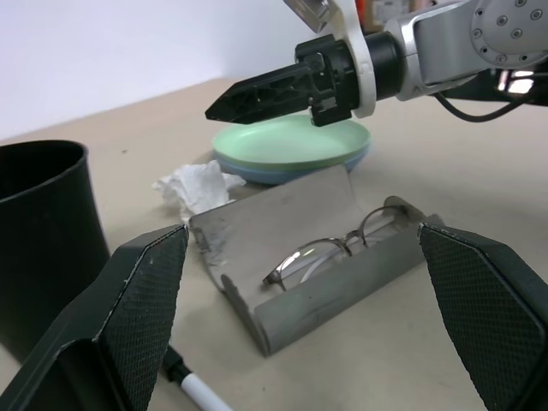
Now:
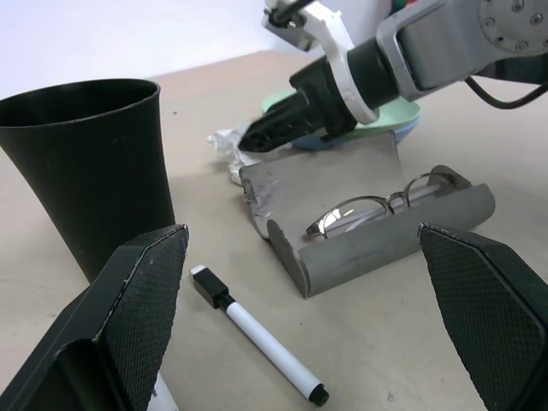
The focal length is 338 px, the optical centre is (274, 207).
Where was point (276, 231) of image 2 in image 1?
[230, 287]
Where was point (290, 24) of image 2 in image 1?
moved
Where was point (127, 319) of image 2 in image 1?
on the gripper
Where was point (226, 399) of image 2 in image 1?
out of view
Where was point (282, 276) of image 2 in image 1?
[240, 334]
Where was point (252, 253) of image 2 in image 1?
[208, 309]
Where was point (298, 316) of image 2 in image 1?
[260, 380]
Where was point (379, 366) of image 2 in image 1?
out of view
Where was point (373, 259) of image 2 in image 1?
[333, 305]
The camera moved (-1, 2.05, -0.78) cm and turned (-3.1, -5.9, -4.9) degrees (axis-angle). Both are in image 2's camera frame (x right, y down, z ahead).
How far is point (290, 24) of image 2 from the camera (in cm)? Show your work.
In image 1: it moved, so can't triangulate
Estimated depth ≈ 25.1 cm
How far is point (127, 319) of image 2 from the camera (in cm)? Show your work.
In image 1: it moves with the camera, so can't triangulate
Estimated depth ≈ 6.3 cm
